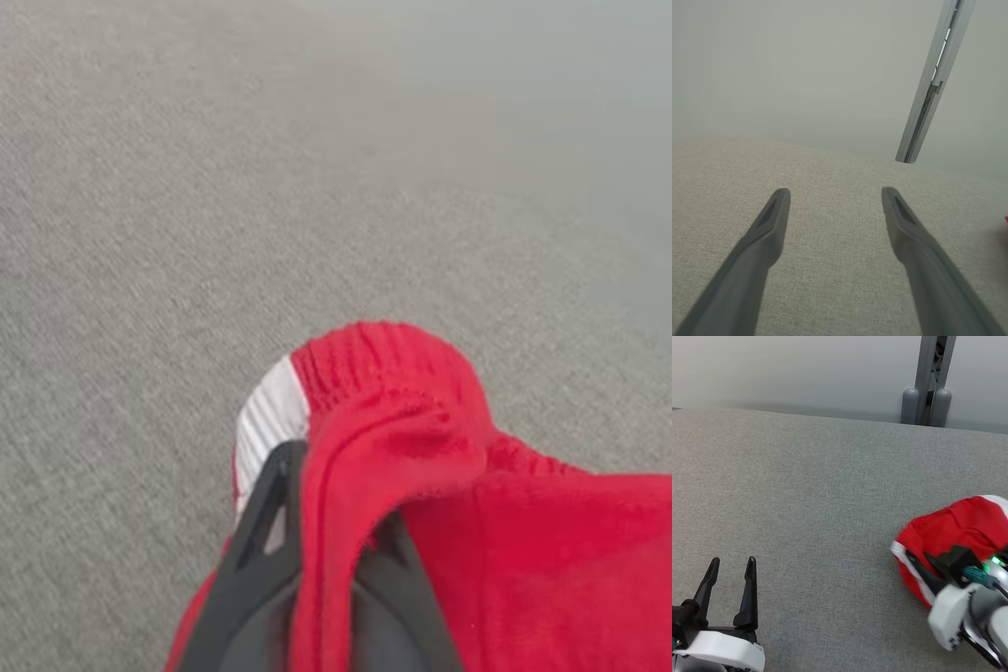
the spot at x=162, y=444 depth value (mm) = 194
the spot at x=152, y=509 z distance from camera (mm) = 179
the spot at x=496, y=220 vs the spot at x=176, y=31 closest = spot at x=496, y=220
